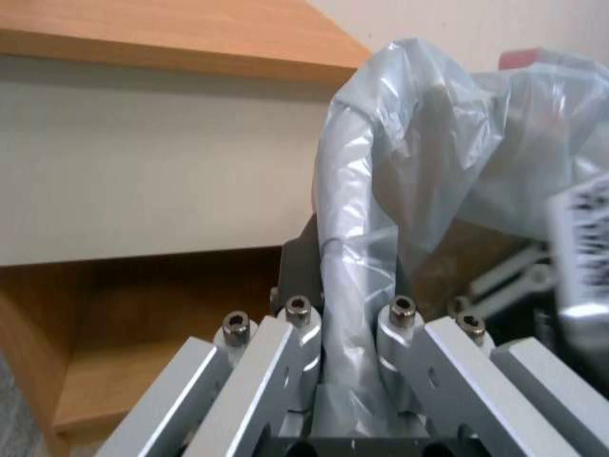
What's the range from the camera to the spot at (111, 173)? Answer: It's roughly 27 centimeters from the lens.
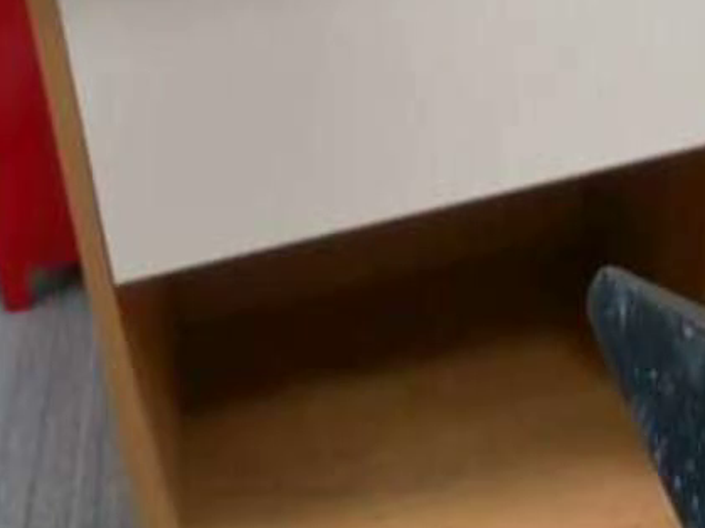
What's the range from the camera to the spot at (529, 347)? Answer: It's roughly 68 centimeters from the lens.
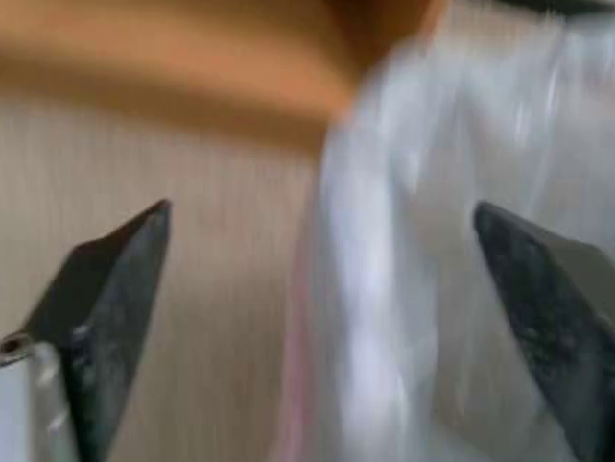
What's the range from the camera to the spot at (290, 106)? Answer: It's roughly 44 centimeters from the lens.
